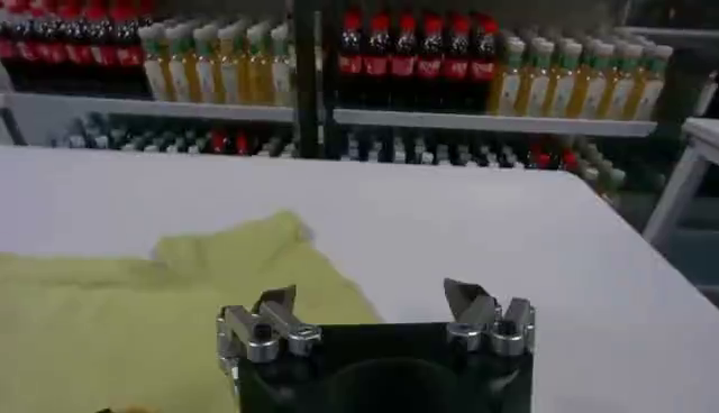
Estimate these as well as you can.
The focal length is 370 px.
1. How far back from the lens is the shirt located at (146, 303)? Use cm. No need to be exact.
33 cm
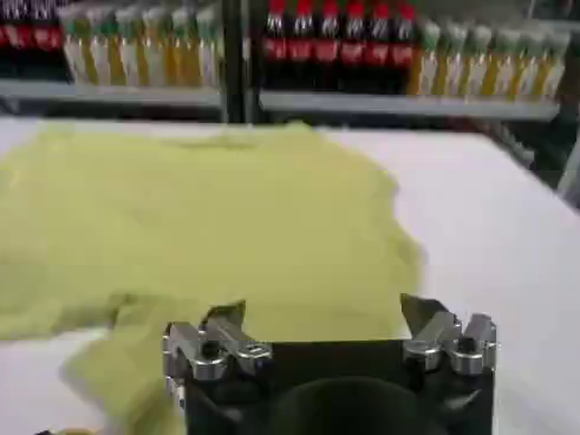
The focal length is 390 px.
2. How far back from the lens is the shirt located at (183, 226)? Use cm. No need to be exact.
40 cm
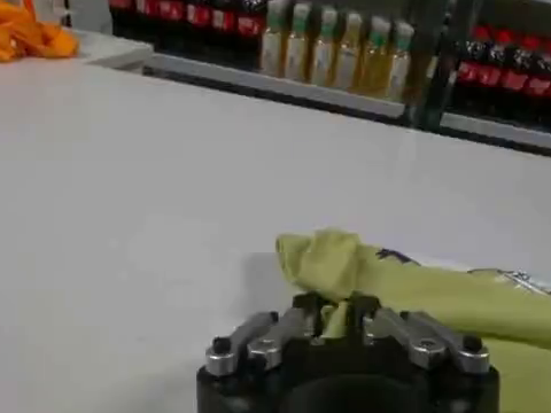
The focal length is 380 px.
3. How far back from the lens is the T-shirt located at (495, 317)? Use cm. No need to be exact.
21 cm
